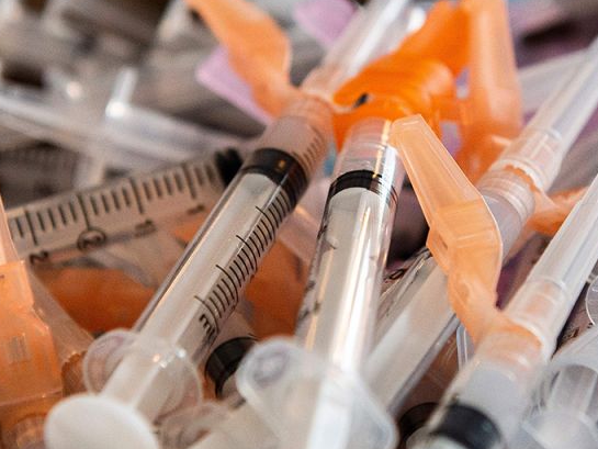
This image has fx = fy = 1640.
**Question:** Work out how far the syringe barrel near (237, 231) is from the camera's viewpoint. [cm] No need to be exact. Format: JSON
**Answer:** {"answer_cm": 26}

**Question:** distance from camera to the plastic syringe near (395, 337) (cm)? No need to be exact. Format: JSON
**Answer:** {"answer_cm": 25}

